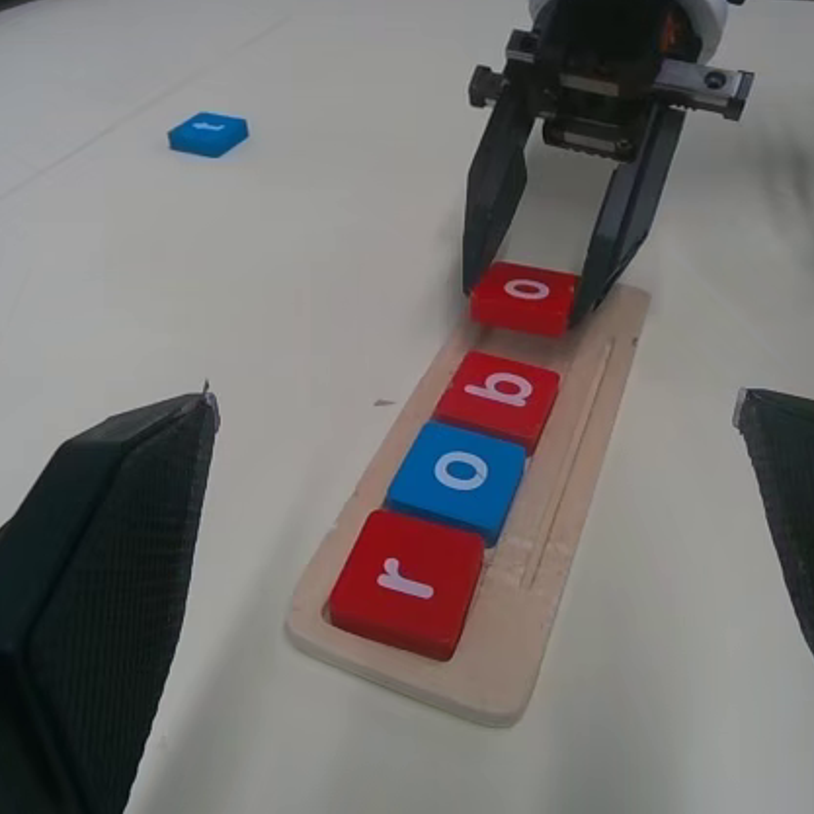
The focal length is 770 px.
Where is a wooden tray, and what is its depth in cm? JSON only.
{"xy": [572, 524], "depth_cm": 19.6}
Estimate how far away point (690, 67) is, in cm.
24.4
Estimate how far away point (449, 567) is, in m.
0.179
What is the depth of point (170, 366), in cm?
25.4
